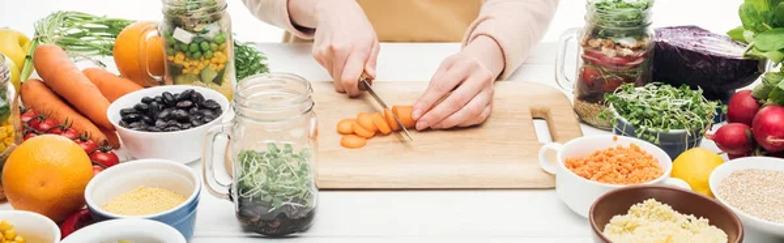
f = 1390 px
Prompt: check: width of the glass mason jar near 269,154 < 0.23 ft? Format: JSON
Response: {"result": false}

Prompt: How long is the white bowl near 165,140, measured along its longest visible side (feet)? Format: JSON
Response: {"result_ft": 0.3}

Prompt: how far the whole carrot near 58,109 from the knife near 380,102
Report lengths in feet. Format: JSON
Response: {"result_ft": 1.1}

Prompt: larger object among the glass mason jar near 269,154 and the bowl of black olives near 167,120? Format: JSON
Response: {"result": "glass mason jar"}

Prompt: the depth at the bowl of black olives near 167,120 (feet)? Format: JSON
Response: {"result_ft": 4.4}

